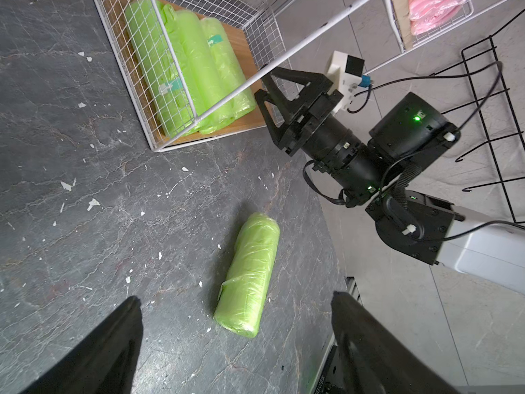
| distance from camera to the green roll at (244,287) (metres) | 0.264 |
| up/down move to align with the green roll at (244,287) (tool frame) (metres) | down 0.134 |
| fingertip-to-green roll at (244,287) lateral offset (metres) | right 0.007 |
